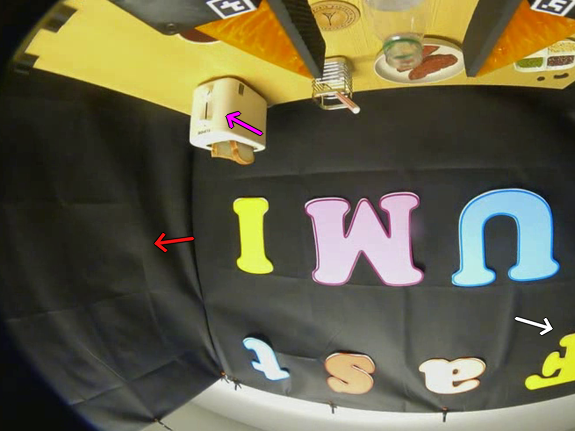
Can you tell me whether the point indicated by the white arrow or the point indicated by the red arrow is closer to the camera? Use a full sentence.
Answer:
For the point indicated by the white arrow versus the point indicated by the red arrow, closer to the camera is the point indicated by the white arrow.
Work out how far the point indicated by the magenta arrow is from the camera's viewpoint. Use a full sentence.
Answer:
The point indicated by the magenta arrow lies at roughly 578 mm from the camera.
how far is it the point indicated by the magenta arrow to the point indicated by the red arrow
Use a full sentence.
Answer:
distance from the point indicated by the magenta arrow to the point indicated by the red arrow is roughly 768 mm
